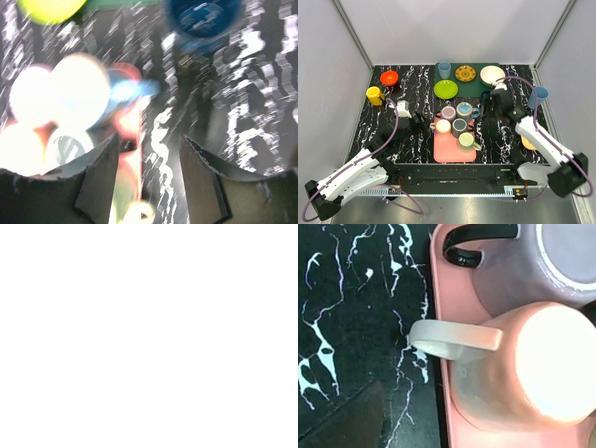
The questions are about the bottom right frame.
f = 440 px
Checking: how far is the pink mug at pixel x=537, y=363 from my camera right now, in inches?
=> Maybe 10.1 in.
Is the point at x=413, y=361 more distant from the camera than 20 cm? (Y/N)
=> Y
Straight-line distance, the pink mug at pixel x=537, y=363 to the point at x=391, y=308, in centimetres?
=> Just about 12.7 cm.
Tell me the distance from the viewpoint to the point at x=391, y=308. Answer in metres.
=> Roughly 0.333 m.
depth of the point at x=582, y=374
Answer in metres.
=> The depth is 0.267 m.
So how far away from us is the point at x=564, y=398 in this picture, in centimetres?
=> Approximately 25.8 cm.
